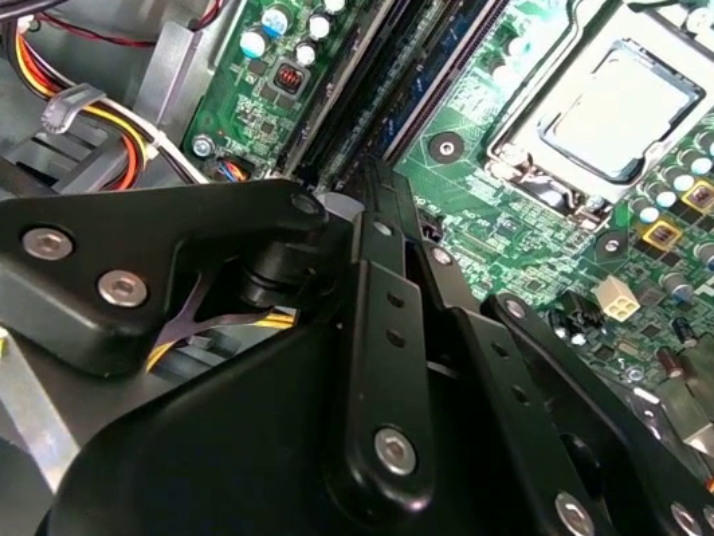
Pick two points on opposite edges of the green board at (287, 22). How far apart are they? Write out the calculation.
Real span ~ 3.4 cm
Edge pixels: (247, 3), (346, 52)
Span in the image = sqrt((346 - 247)**2 + (52 - 3)**2) = 110 px
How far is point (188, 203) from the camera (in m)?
0.10
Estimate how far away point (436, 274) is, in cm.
12.1
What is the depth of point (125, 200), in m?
0.09
